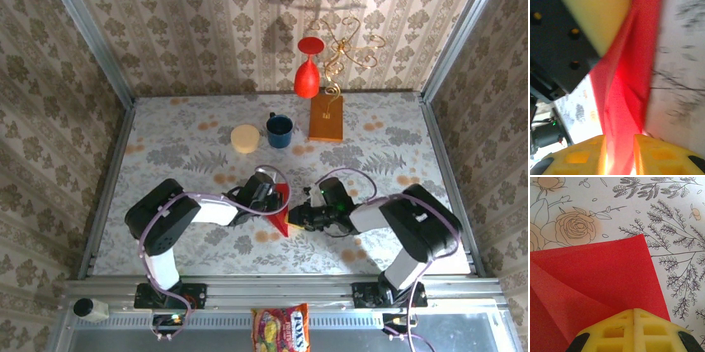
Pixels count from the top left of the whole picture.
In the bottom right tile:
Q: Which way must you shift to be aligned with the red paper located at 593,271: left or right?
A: I'd say left.
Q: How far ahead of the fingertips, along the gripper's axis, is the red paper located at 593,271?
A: 1.2 cm or so.
